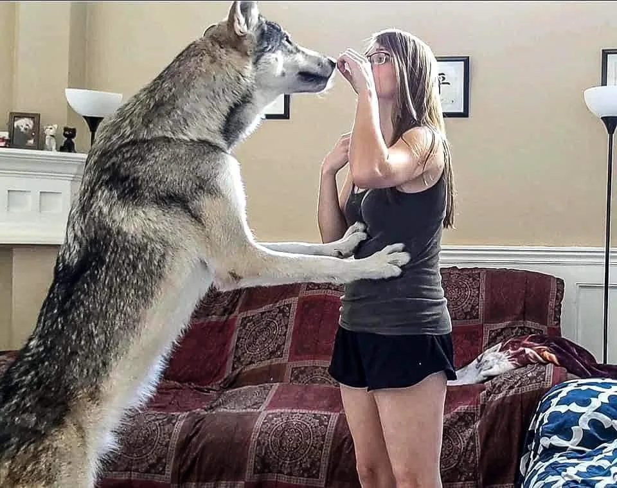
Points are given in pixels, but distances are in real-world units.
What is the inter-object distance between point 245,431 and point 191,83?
58.9 inches

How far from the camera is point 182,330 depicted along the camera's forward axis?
6.12 ft

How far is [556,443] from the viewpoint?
2.46 metres

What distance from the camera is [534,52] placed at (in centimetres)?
390

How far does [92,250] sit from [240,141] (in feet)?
1.48

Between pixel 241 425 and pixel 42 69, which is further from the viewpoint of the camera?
pixel 42 69

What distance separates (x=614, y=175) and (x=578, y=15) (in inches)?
32.5

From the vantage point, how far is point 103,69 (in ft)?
14.2

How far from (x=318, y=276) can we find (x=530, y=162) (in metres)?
2.47

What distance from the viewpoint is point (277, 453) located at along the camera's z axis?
109 inches

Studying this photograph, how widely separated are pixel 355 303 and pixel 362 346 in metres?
0.11

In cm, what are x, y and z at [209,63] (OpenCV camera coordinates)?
(-24, -43, 183)

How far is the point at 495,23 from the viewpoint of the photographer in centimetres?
394

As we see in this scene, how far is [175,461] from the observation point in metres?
2.81

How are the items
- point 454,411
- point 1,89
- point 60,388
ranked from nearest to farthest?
point 60,388, point 454,411, point 1,89

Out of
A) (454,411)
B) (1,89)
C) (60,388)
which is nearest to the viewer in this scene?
(60,388)

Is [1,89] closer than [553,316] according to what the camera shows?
No

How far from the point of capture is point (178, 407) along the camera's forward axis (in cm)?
313

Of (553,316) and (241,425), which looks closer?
(241,425)

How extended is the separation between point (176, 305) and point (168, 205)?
239 mm

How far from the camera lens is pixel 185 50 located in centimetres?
191

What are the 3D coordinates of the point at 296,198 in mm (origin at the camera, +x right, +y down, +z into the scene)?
(-65, -247, 4176)

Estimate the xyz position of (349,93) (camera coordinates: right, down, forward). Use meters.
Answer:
(0.22, -0.81, 4.11)
